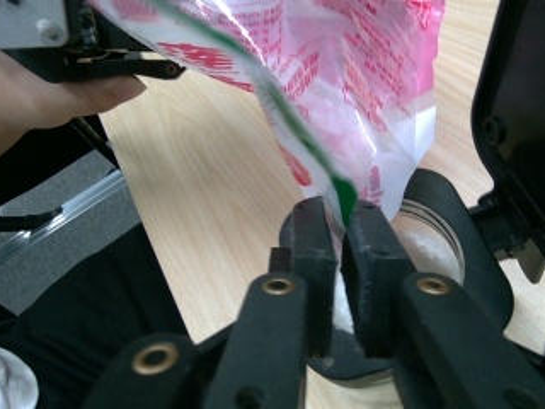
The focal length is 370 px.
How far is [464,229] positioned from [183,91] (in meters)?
0.34

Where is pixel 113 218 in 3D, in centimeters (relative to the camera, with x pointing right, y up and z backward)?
(-52.4, -4.8, -126.8)

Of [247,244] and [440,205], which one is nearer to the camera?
[440,205]

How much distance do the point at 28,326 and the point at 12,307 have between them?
39.60 inches

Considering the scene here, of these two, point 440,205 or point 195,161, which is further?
point 195,161

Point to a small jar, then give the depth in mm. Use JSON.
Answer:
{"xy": [452, 247], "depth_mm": 132}

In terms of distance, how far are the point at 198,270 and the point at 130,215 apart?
1.07 metres

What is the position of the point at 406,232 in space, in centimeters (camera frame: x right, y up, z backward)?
(5.6, -1.2, -15.0)

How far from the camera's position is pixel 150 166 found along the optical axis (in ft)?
1.13

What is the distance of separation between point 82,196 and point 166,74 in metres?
1.31

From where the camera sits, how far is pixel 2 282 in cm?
127.9

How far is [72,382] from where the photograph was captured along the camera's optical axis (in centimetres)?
33.5

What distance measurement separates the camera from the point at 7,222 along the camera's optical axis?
128.4cm

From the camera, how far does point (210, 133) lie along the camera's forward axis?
13.48 inches

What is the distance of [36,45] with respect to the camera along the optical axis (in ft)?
0.47

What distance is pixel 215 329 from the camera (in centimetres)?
23.2

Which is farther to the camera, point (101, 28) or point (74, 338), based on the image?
point (74, 338)

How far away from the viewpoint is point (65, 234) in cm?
130.4
